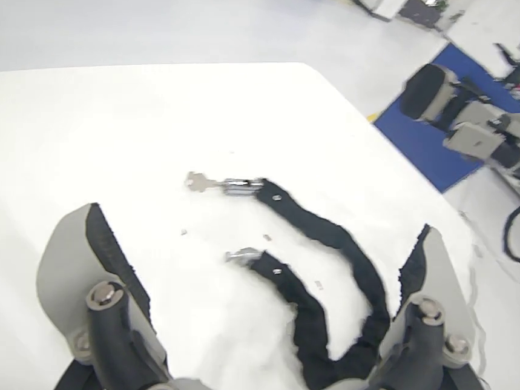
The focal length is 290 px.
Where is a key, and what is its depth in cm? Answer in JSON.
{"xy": [197, 182], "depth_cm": 33.4}
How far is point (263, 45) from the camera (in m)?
2.246
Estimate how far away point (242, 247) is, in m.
0.313
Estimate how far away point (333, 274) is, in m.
0.360
